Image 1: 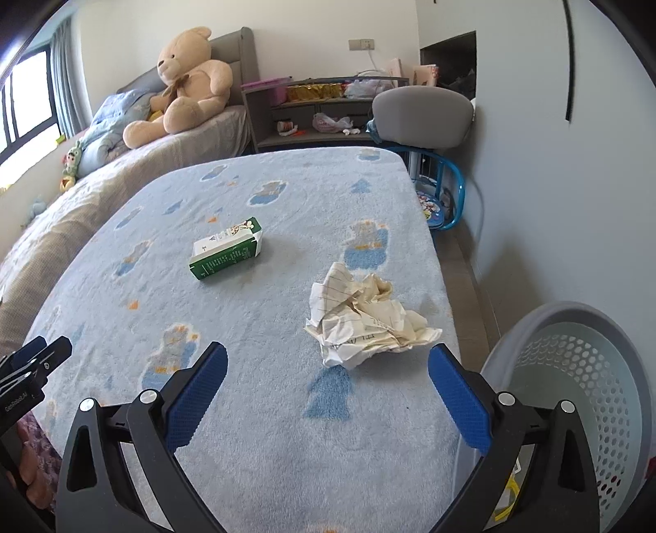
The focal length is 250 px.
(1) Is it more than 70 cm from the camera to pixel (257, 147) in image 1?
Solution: Yes.
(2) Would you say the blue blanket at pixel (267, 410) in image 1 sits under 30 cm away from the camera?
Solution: Yes.
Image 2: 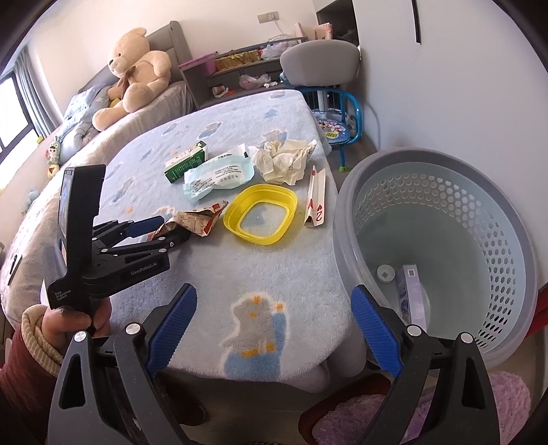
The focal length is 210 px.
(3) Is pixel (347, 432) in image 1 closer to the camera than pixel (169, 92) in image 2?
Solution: Yes.
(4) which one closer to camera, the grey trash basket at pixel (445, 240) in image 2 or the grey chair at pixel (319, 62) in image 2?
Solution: The grey trash basket.
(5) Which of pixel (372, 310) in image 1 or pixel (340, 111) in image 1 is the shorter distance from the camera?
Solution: Pixel (372, 310) in image 1.
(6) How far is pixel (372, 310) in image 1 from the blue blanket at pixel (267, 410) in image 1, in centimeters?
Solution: 10.1 cm.
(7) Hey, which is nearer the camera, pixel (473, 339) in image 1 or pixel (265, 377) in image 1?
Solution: Pixel (265, 377) in image 1.
